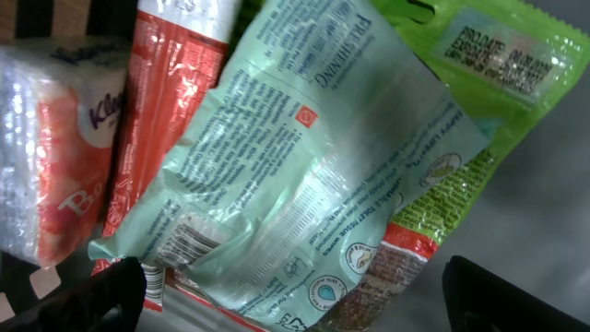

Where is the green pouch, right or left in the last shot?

right

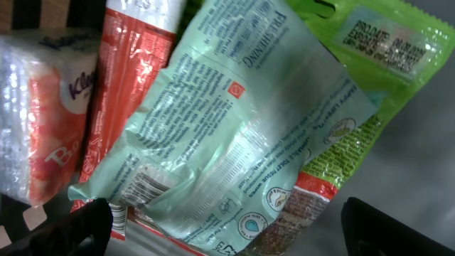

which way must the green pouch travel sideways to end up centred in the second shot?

left

